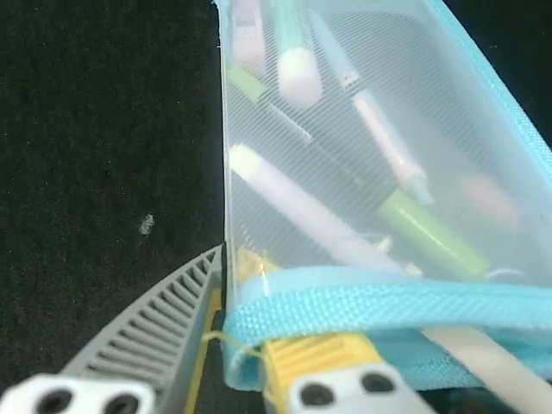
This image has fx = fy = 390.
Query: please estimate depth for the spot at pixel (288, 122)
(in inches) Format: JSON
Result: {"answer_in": 8.1}
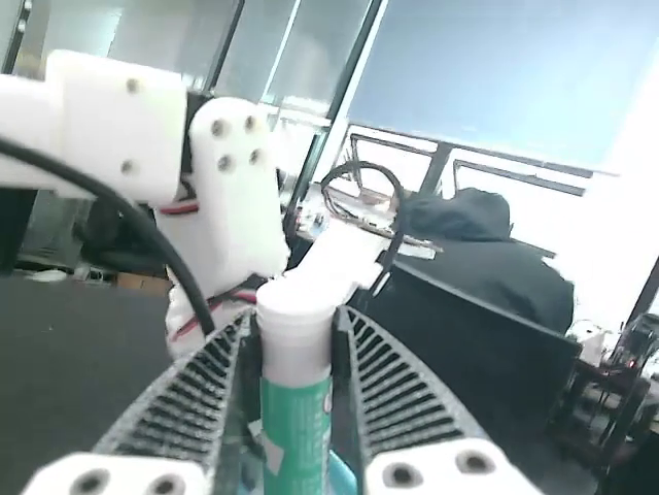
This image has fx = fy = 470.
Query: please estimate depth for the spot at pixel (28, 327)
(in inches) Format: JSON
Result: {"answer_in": 18.5}
